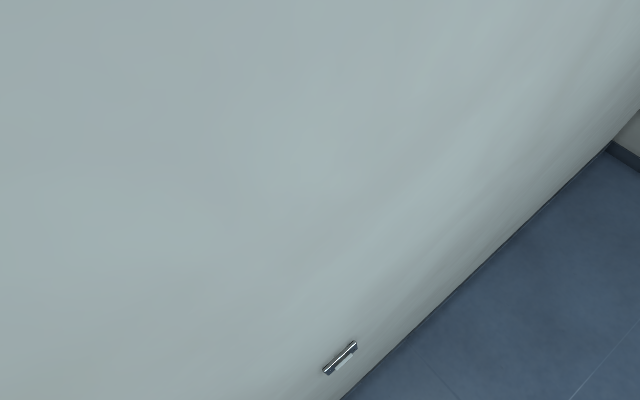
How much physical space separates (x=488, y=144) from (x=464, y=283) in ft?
5.420

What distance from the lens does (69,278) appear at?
0.532 ft

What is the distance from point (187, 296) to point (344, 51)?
16.2 centimetres

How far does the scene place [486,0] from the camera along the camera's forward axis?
0.772 ft

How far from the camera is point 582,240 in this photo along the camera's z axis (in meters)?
2.073

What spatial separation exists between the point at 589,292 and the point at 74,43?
235.4 centimetres

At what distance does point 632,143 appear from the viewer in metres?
2.138

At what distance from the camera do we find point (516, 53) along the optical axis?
1.074 feet

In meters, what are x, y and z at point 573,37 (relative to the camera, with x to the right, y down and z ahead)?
(0.254, -0.163, 0.404)

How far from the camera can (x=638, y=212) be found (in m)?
2.108

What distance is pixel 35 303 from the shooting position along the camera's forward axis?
0.522ft

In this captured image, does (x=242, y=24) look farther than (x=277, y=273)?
No

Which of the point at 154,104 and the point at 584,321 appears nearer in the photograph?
the point at 154,104

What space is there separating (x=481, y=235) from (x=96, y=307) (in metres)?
1.056

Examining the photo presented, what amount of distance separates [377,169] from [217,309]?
0.151m

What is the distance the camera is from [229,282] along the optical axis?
0.261m

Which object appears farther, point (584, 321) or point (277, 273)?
point (584, 321)

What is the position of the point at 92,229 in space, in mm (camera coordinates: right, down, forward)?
(-86, 11, 153)

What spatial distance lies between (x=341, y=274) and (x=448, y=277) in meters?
0.958

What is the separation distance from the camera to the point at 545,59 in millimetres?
391

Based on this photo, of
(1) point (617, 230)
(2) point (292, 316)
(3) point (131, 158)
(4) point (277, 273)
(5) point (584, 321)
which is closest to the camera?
(3) point (131, 158)

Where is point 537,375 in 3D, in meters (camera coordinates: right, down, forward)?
(0.982, 0.792, 1.818)

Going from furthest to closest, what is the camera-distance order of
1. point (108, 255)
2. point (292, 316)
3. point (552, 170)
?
1. point (552, 170)
2. point (292, 316)
3. point (108, 255)
